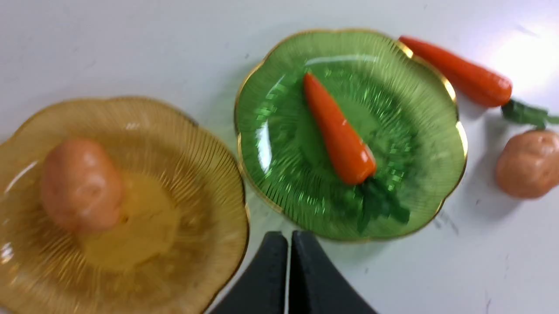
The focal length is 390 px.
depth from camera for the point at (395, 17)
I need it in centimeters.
49.7
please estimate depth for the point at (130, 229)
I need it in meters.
0.393
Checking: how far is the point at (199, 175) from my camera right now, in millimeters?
395
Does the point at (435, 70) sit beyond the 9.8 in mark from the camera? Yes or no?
yes
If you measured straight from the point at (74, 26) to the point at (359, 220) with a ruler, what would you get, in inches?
14.6
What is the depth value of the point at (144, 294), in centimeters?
37.8
